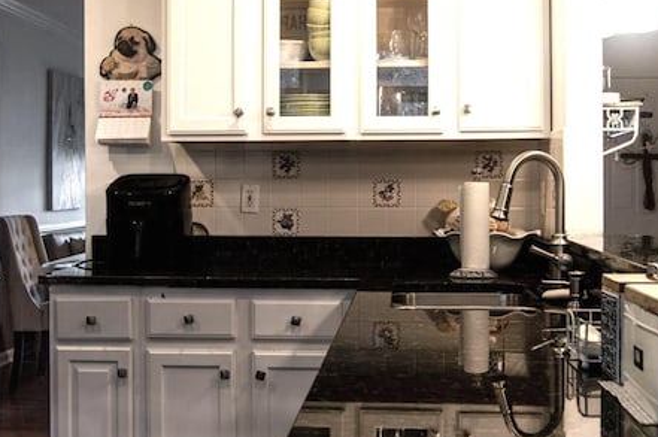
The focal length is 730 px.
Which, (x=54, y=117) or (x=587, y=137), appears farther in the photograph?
(x=54, y=117)

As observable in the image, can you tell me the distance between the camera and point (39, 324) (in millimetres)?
4507

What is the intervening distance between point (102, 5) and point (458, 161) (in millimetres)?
1596

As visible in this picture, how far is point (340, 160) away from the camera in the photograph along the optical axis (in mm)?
2987

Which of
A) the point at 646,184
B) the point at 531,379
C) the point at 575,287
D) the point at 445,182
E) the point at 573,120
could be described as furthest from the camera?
the point at 646,184

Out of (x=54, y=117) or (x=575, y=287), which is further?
(x=54, y=117)

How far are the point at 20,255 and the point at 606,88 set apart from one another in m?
3.44

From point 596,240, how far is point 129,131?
5.98 ft

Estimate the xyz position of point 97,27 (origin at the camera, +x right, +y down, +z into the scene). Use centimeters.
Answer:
(-95, -78, 302)

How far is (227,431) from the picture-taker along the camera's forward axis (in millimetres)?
2478

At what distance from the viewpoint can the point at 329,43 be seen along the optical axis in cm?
268

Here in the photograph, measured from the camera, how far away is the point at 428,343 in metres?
1.43

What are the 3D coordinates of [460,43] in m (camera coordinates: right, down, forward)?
(0.48, -0.64, 2.62)

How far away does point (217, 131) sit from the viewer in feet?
8.91

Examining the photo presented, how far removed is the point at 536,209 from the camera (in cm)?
290

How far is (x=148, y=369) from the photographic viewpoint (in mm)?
2514

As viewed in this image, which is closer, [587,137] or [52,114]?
[587,137]

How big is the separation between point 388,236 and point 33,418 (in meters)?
2.21

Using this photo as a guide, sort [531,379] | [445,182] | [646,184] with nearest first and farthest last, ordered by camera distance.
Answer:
1. [531,379]
2. [445,182]
3. [646,184]

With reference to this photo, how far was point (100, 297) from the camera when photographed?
2.53 metres

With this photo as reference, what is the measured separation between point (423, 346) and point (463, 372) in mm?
197

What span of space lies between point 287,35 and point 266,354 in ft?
3.80

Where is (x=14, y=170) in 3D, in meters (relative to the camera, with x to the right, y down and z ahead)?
(-2.11, -0.33, 5.04)
